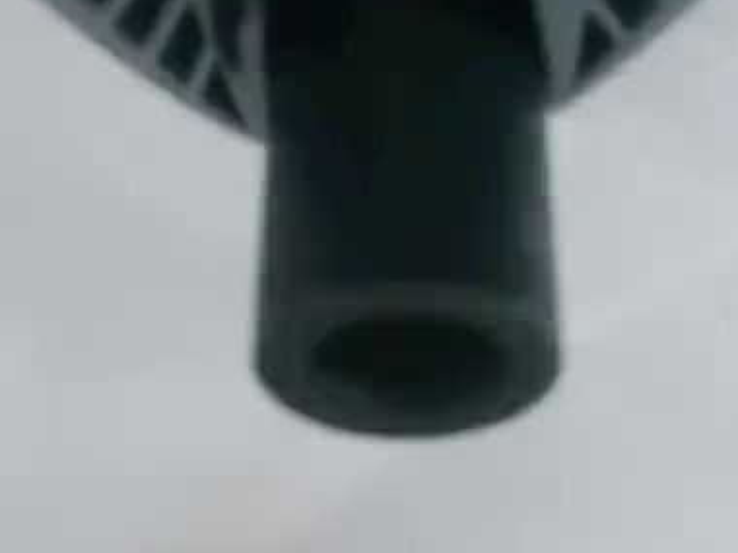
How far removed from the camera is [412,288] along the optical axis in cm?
8.5

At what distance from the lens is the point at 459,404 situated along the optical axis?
0.339 ft

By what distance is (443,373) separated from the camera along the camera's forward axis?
0.338 feet

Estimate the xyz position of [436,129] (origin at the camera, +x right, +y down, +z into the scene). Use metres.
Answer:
(0.007, -0.015, 0.091)

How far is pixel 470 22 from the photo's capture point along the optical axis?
0.096 meters

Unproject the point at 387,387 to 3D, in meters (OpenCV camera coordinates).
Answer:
(0.002, 0.013, 0.103)

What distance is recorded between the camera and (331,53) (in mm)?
94

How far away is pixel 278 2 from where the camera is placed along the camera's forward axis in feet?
0.328

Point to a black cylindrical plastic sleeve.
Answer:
(408,241)

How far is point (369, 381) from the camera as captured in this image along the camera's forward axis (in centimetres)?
10.2

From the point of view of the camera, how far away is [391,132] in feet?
0.294
